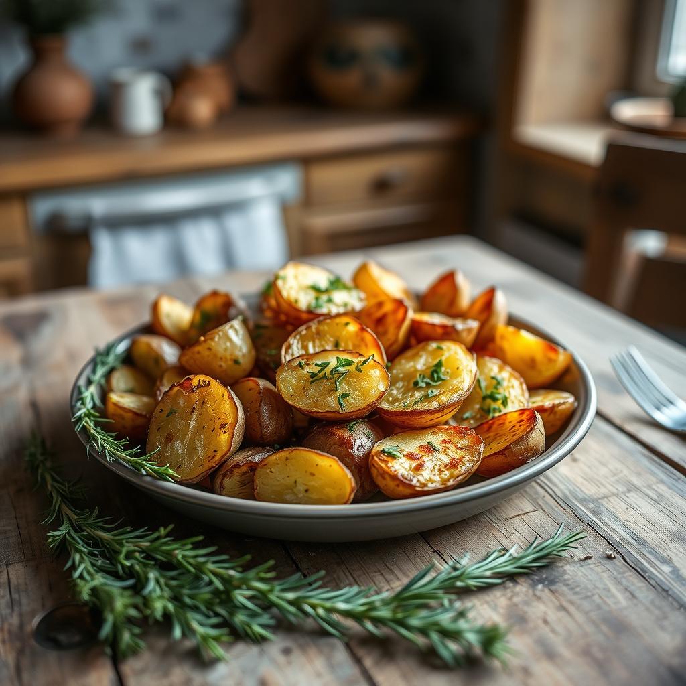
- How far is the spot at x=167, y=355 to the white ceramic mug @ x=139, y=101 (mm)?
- 1015 mm
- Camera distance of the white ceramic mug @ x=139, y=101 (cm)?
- 223.3 cm
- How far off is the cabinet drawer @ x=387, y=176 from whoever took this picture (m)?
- 2.347 m
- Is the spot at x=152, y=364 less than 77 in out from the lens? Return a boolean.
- True
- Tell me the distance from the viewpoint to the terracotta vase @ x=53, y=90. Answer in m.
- 2.192 m
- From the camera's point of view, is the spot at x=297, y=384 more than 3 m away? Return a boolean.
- False
